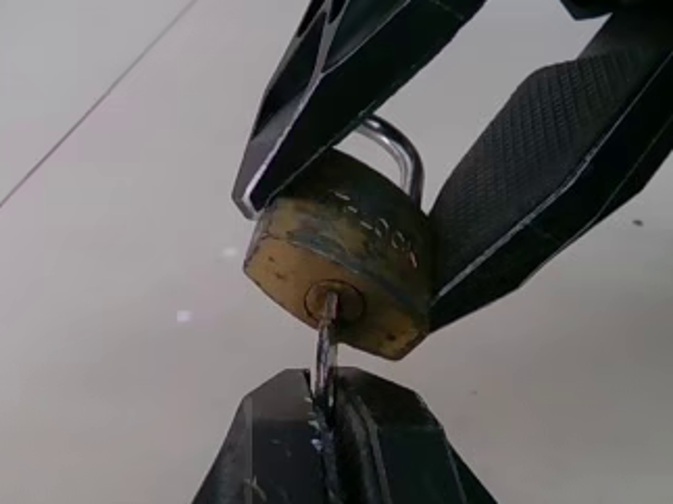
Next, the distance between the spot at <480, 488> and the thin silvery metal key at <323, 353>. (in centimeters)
2.8 centimeters
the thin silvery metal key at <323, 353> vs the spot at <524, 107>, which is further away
the spot at <524, 107>
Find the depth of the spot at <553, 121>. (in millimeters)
115 millimeters
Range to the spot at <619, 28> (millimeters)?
124 millimeters
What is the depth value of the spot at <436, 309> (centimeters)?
10.9 centimeters
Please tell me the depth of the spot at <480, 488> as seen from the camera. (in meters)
0.073 meters
